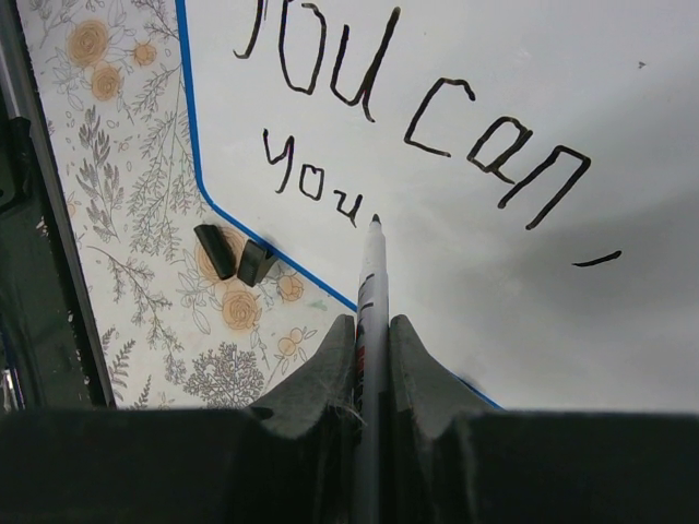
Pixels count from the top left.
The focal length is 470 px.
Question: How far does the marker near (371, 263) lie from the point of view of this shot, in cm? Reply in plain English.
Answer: The distance from the camera to the marker near (371, 263) is 16.3 cm.

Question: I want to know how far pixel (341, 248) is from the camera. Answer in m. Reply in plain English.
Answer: Pixel (341, 248) is at a depth of 0.257 m.

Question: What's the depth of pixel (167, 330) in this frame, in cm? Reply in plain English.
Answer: The distance between the lens and pixel (167, 330) is 34.4 cm.

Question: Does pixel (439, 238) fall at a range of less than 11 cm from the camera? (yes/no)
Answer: No.

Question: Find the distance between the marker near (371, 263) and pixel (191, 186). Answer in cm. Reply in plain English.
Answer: The marker near (371, 263) and pixel (191, 186) sit about 22.9 cm from each other.

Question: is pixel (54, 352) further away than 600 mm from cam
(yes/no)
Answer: No.

